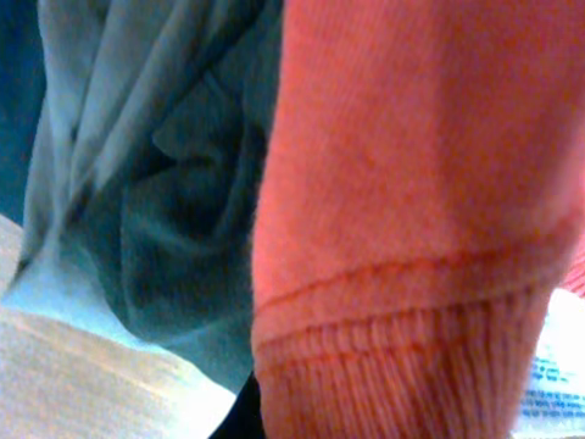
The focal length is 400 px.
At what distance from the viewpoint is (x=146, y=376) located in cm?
21.2

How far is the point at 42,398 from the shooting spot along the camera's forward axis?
0.20 m

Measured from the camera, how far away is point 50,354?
0.654 feet

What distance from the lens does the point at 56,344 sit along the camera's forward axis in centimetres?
19.9

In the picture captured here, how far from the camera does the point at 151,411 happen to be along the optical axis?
219 millimetres

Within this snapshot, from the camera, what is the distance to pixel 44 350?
0.20 meters

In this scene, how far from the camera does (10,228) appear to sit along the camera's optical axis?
180mm

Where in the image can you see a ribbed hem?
[428,365]

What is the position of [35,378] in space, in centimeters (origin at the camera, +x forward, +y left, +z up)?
(20.2, 12.9, -8.0)

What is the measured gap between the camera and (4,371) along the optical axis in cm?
19.8
